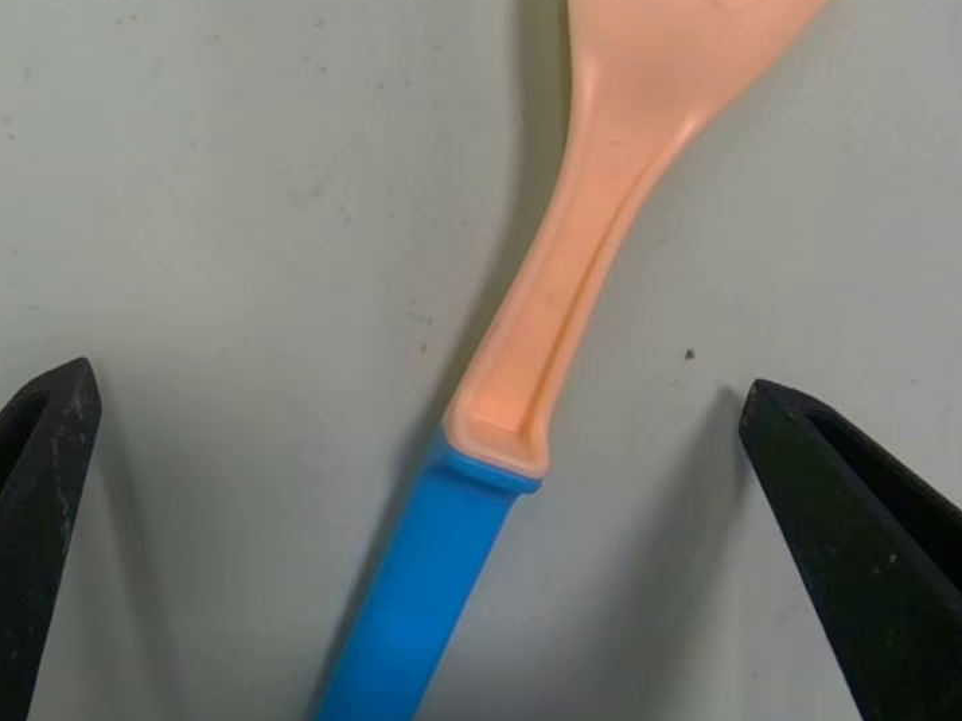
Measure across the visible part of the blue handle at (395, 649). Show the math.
Physical span ≈ 1.4 cm
Opposite edges: (351, 629), (435, 668)
Span in pixels = √((435 - 351)² + (668 - 629)²) = 93 px
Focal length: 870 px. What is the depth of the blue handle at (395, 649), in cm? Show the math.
Distance = focal length × physical span / span in pixels = 870 × 1.4 / 93 = 13.1 cm
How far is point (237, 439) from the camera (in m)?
0.133
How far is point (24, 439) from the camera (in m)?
0.103
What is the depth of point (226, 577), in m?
0.140
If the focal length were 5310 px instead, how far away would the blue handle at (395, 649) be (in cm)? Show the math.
Distance = focal length × physical span / span in pixels = 5310 × 1.4 / 93 = 79.9 cm
